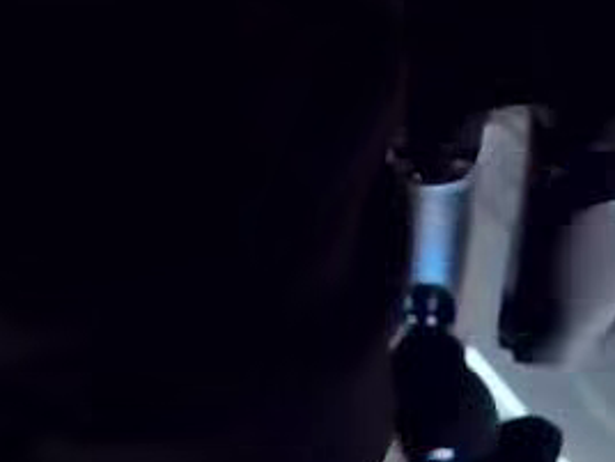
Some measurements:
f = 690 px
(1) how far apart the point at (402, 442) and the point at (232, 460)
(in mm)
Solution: Looks like 56 mm.
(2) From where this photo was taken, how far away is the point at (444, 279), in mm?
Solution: It's roughly 140 mm from the lens.
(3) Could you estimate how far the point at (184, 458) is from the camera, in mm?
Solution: Maybe 65 mm.
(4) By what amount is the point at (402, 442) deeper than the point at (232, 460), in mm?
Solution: My estimate is 49 mm.
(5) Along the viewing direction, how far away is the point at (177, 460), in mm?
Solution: The depth is 65 mm.
